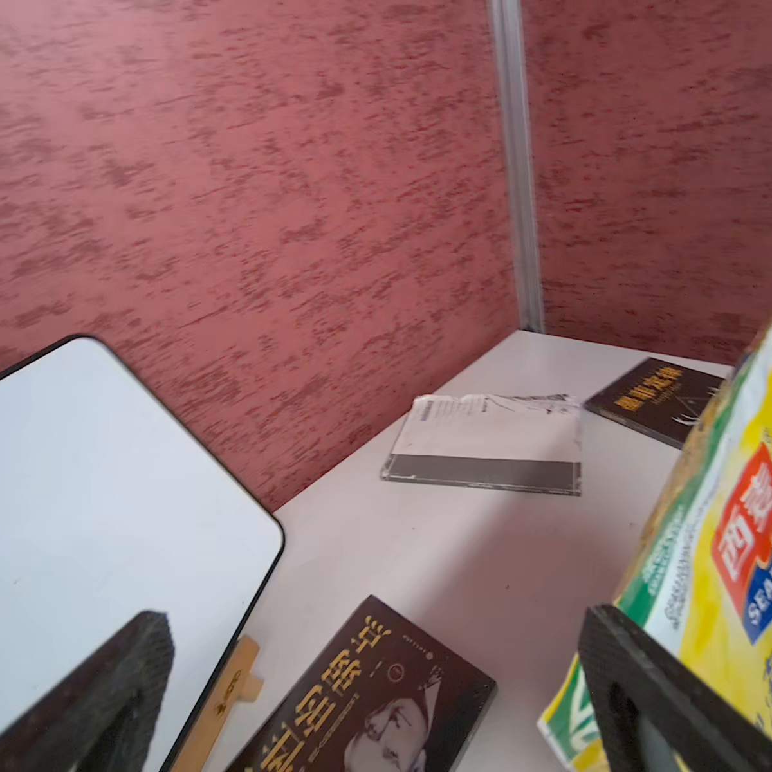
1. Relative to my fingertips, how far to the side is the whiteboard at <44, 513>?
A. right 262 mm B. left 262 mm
B
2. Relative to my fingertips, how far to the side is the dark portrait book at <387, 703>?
Right 9 mm
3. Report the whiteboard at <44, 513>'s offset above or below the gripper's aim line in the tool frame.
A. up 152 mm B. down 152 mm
B
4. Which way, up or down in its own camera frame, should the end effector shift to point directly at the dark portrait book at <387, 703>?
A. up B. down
B
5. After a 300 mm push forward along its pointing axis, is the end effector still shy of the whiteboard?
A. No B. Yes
A
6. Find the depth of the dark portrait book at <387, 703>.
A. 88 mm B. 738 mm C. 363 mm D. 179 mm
C
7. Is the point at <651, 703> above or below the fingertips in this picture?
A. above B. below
B
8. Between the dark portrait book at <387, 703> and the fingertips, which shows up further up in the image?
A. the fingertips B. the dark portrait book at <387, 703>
A
